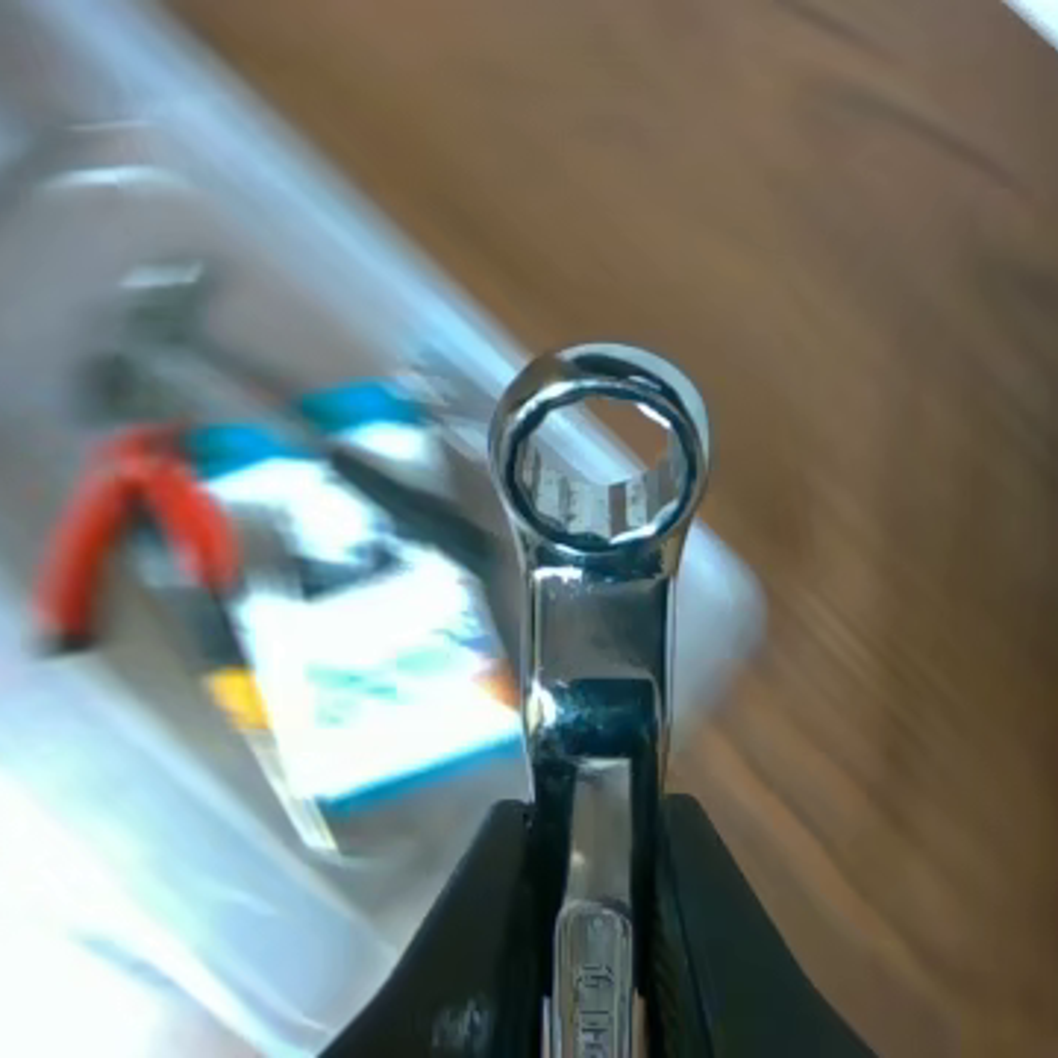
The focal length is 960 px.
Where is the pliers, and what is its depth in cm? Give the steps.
Position in the image: (136, 486)
Edge pixels: (45, 560), (213, 497)
Apparent span = √((213 - 45)² + (560 - 497)²) = 179 px
Real span ≈ 6.9 cm
Distance from the camera = focal length × real span / apparent span = 960 × 6.9 / 179 = 37.0 cm
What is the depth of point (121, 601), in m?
0.35
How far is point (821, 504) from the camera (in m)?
0.39
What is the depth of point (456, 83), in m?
0.39
